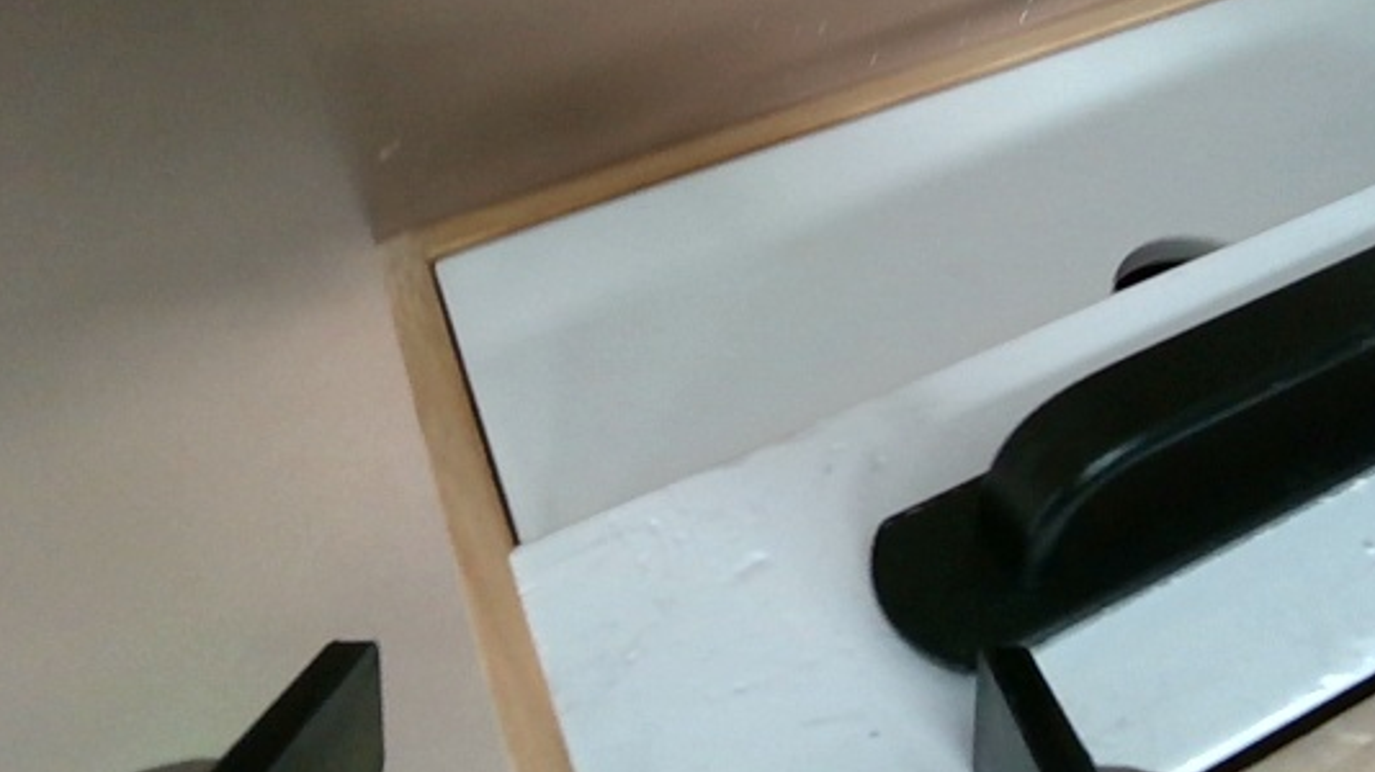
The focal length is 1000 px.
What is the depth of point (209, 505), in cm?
28.9
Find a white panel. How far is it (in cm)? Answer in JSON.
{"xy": [760, 690], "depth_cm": 18.4}
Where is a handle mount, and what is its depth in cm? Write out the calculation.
Position in the image: (1250, 433)
Edge pixels: (1189, 330), (1284, 512)
Size in pixels = √((1284 - 1189)² + (512 - 330)²) = 205 px
Physical size ≈ 4.2 cm
Distance from the camera = focal length · physical size / size in pixels = 1000 · 4.2 / 205 = 20.5 cm
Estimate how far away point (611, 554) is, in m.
0.207
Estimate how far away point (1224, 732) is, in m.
0.173
